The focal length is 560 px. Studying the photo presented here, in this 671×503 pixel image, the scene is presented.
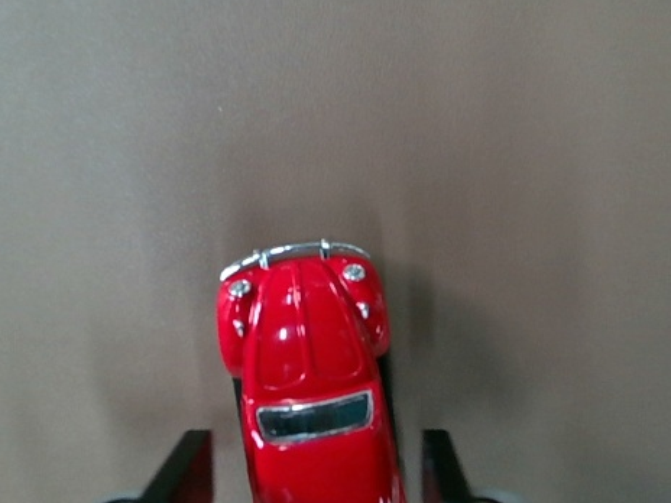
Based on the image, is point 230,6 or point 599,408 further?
point 599,408

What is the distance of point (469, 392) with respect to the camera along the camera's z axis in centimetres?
17.7

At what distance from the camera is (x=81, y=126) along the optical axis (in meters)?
0.16

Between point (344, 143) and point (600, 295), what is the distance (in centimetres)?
9.4

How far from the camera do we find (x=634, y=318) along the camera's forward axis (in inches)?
6.99

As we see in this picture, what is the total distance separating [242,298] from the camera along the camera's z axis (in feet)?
0.48

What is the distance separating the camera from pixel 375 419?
140mm

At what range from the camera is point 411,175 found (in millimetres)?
166

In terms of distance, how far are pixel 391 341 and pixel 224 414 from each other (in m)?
0.06

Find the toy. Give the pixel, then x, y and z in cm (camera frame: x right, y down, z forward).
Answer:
[313,367], at (-0.5, 2.9, 13.9)

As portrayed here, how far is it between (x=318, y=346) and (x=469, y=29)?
10.0 centimetres

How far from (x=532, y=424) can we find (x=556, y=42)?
12.0 centimetres

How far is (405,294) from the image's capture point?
0.17 meters

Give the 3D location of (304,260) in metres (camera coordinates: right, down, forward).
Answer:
(-0.008, 0.002, 0.147)

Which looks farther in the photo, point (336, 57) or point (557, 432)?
point (557, 432)

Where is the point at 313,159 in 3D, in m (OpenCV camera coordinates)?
(-0.006, -0.027, 0.163)

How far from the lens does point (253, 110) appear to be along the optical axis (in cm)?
15.9

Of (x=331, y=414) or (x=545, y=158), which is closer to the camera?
(x=331, y=414)
